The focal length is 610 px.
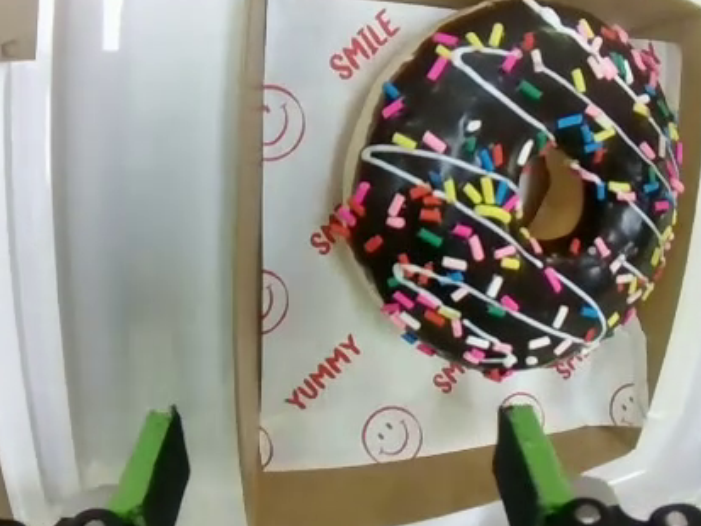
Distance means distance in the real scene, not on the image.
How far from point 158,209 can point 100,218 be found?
0.54 inches

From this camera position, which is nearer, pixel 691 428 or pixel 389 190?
pixel 389 190

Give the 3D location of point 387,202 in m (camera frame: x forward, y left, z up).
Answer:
(0.124, -0.008, 0.012)

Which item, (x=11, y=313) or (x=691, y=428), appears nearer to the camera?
(x=11, y=313)

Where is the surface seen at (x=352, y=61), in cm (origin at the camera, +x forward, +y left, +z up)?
(14.0, -0.1, 4.7)

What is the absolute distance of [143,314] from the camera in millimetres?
144

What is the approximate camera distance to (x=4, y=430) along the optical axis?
0.391 ft

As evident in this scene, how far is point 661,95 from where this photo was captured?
13.7 cm

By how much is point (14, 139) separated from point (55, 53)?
2.1 cm

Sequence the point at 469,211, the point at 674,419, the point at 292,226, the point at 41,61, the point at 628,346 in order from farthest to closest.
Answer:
the point at 674,419 > the point at 628,346 > the point at 292,226 > the point at 469,211 > the point at 41,61

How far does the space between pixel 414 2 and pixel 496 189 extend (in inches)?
2.06

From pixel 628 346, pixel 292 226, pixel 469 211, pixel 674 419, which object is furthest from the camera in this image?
pixel 674 419

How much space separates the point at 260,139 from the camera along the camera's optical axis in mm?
135

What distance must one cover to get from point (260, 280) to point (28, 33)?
0.081m

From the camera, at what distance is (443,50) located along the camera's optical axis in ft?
0.387

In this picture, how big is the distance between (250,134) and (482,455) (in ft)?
0.383

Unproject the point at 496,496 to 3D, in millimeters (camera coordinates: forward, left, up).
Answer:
(165, -42, -67)

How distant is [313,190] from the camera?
0.481 ft

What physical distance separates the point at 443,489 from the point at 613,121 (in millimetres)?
108

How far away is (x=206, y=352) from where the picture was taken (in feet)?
0.500

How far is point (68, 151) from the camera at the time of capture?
0.125 meters

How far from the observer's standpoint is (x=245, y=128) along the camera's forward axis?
13.2cm
